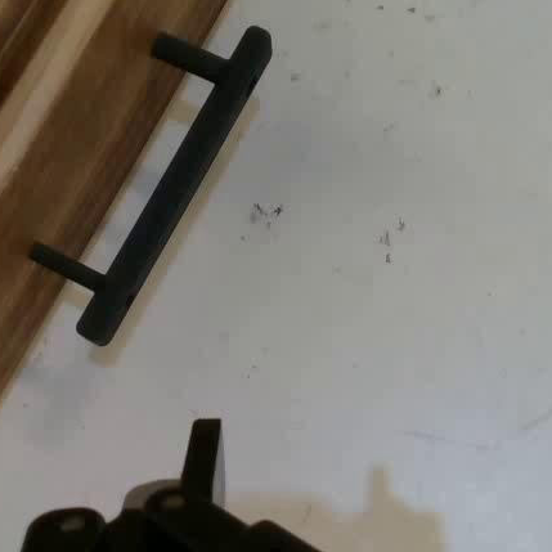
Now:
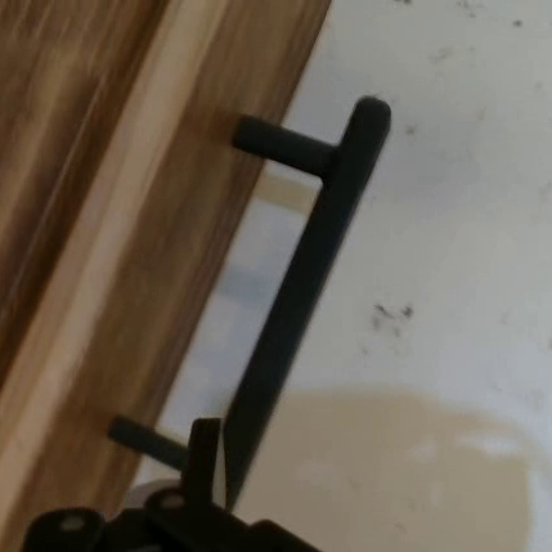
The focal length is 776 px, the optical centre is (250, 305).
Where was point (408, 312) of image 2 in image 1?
[278, 210]
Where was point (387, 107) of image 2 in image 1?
[269, 36]
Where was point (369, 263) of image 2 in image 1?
[253, 173]
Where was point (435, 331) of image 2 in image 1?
[298, 226]
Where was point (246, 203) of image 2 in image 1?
[161, 116]
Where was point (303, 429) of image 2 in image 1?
[188, 295]
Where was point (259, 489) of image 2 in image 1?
[148, 339]
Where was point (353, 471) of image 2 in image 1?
[224, 328]
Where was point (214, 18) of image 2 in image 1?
out of view
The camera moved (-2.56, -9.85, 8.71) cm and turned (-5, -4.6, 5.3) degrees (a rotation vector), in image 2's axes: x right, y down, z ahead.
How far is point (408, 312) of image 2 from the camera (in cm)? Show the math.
Match in image 1: (278, 210)
Lens distortion: small
With the camera's turn undone = (278, 210) rotated by (5, 4.6, -5.3) degrees = (329, 134)
Parallax in y = 134 - 312 = -178 px
Pixels from centre = 134 - 305 = -171 px
Depth = (focal length × move down - pixels from centre × move ahead) / parallax = (776 × (-9.85) - (-171) × 8.71) / (-178) = (-7643.6 - (-1489.41)) / (-178) = -6154.19 / (-178) = 34.6 cm
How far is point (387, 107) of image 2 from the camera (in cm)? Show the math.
Match in image 1: (269, 36)
Lens distortion: small
With the camera's turn undone = (269, 36) rotated by (5, 4.6, -5.3) degrees = (304, -47)
Parallax in y = -47 - 107 = -154 px
Pixels from centre = -47 - 305 = -352 px
Depth = (focal length × move down - pixels from centre × move ahead) / parallax = (776 × (-9.85) - (-352) × 8.71) / (-154) = (-7643.6 - (-3065.92)) / (-154) = -4577.68 / (-154) = 29.7 cm
